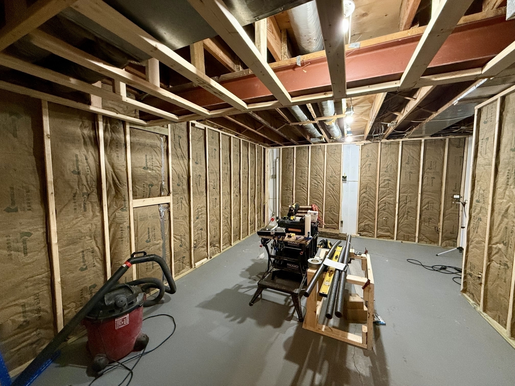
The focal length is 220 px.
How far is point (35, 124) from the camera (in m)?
1.759
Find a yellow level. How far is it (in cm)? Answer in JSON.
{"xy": [329, 274], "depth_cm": 221.3}
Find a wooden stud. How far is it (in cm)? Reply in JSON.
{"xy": [51, 218], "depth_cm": 180.6}
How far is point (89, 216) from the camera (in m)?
2.071
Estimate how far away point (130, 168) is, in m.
2.345
